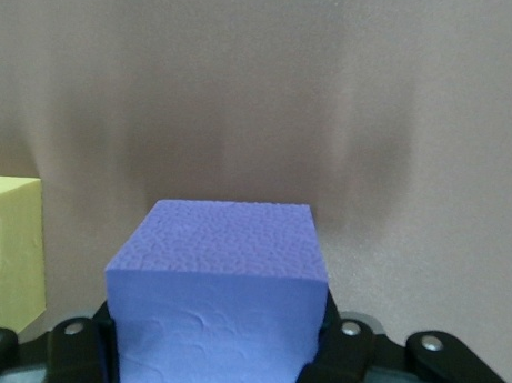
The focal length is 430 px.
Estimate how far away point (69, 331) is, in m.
0.11
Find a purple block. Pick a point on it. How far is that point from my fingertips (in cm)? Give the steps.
Where the fingertips would meet: at (225, 303), depth: about 16.4 cm
Purple block: at (218, 283), depth: about 11.3 cm
Ahead = object depth - fingertip depth = 11.3 - 16.4 = -5.1 cm
Right of the fingertips: about 0.1 cm
Down from the fingertips: about -2.5 cm
Distance = sqrt(ahead^2 + right^2 + down^2) = sqrt((-5.1)^2 + 0.1^2 + (-2.5)^2) = 5.7 cm
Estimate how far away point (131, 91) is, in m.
0.17
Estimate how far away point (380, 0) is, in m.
0.16
